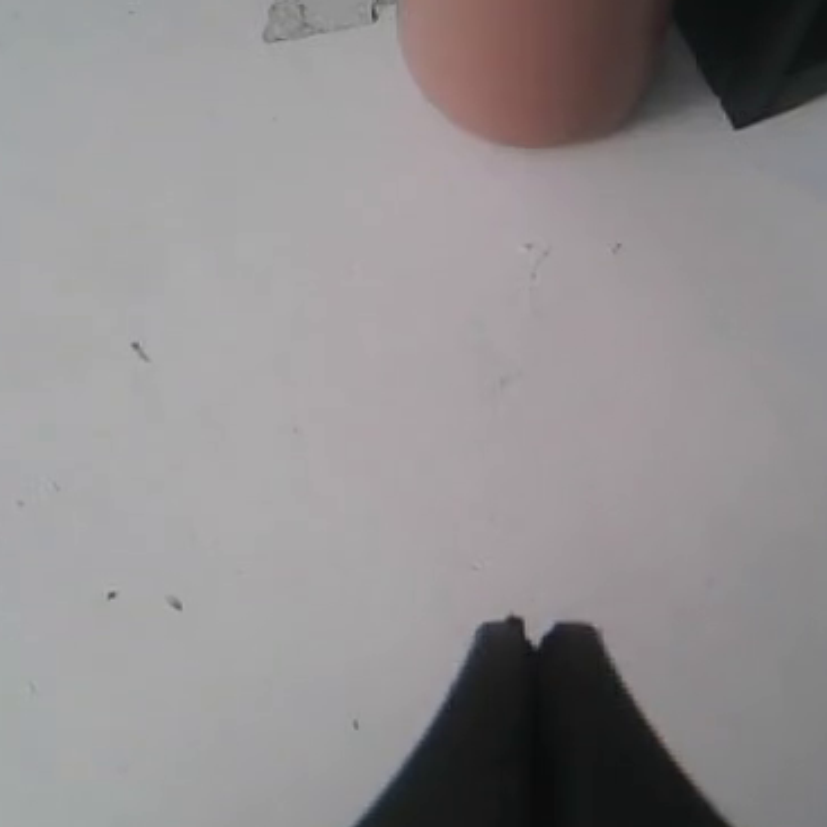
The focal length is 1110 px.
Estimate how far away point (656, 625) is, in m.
0.306
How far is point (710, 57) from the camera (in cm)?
36.6
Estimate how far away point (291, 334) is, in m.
0.329
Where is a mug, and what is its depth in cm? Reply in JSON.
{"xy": [532, 19], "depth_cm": 28.8}
